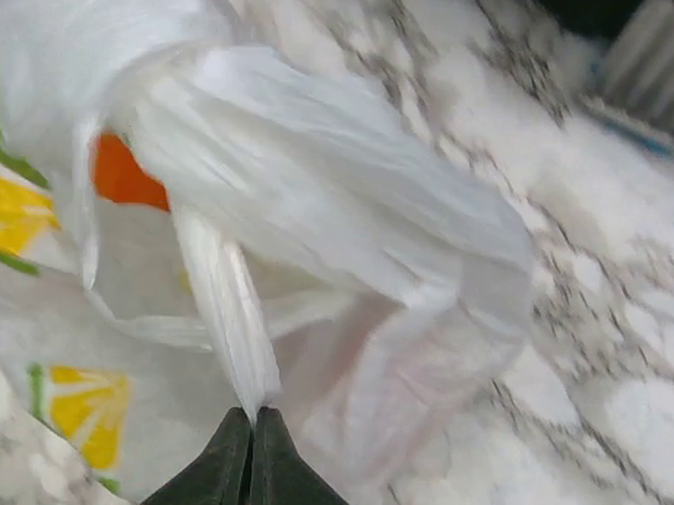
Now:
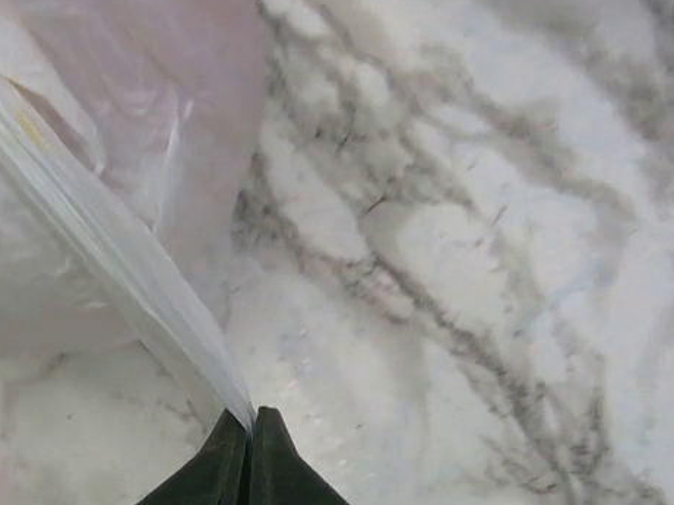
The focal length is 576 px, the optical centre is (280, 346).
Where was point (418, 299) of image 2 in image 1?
[624, 466]
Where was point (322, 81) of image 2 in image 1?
[541, 268]
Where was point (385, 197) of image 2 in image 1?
[594, 371]
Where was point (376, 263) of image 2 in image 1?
[583, 429]
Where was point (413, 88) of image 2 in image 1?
[622, 275]
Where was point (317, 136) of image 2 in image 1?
[535, 315]
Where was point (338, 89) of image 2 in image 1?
[554, 276]
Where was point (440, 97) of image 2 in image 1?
[651, 284]
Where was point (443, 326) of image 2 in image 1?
[649, 493]
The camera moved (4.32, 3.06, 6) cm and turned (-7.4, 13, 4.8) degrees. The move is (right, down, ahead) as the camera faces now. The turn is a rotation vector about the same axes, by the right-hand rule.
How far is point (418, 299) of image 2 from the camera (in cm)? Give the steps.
Match in image 1: (624, 466)
Lens distortion: small
Without the rotation = (624, 466) rotated by (7.4, -13, -4.8) degrees = (467, 361)
Parallax in y = 361 − 299 = 62 px
Pixels from centre = 361 − 346 = 15 px
Depth = (focal length × move down − pixels from centre × move ahead) ÷ parallax = (576 × 3.06 − 15 × 6) ÷ 62 = (1762.56 − 90) ÷ 62 = 1672.56 ÷ 62 = 27.0 cm
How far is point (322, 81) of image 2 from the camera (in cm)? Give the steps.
Match in image 1: (541, 268)
Lens distortion: small
Without the rotation = (541, 268) rotated by (7.4, -13, -4.8) degrees = (391, 183)
Parallax in y = 183 − 81 = 102 px
Pixels from centre = 183 − 346 = -163 px
Depth = (focal length × move down − pixels from centre × move ahead) ÷ parallax = (576 × 3.06 − (-163) × 6) ÷ 102 = (1762.56 − (-978)) ÷ 102 = 2740.56 ÷ 102 = 26.9 cm
